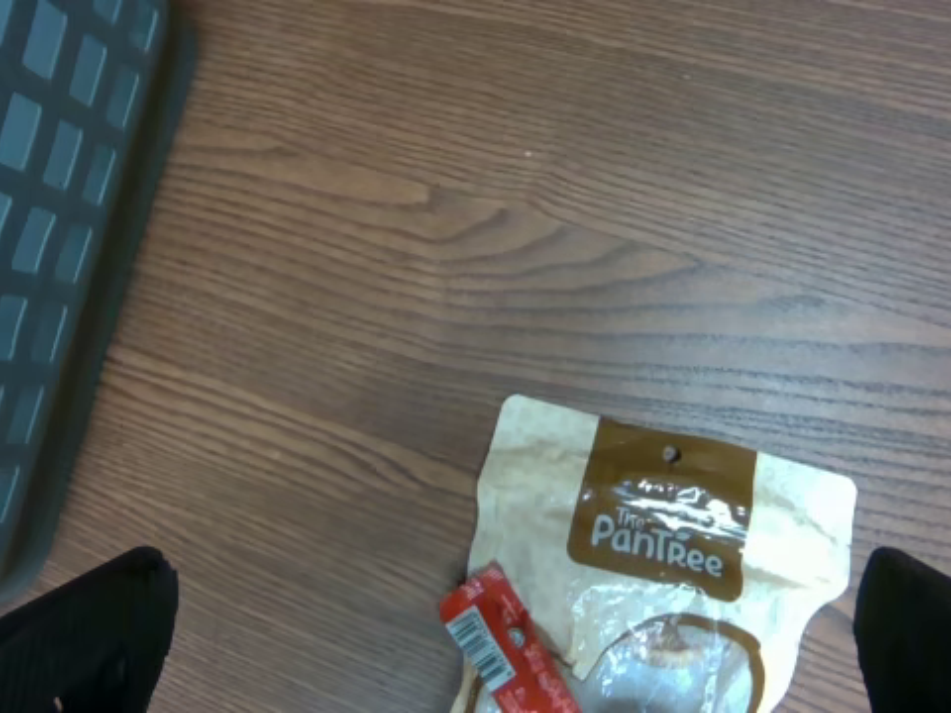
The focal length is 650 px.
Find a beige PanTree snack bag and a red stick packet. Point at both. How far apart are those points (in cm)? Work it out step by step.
Beige PanTree snack bag: pixel (664, 535), depth ≈ 26.8 cm
Red stick packet: pixel (488, 622), depth ≈ 27.2 cm
Gap in the image plane ≈ 8.3 cm
Depth gap = 27.2 − 26.8 = 0.4 cm
Straight-line distance = √(gap in the image plane² + depth gap²) = √(8.3² + 0.4²) = 8.3 cm
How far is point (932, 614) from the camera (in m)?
0.073
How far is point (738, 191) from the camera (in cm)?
29.3
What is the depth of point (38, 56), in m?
0.236
